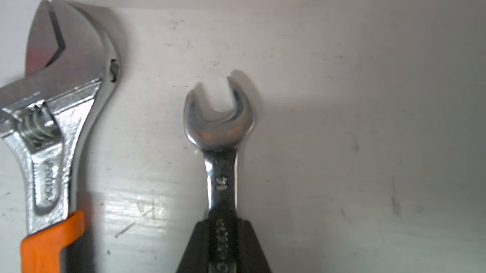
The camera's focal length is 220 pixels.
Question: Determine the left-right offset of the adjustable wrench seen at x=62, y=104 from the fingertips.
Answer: left: 2.4 inches

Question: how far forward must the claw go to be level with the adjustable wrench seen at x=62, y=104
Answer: 0.5 inches

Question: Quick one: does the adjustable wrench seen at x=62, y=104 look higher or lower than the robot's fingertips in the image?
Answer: higher

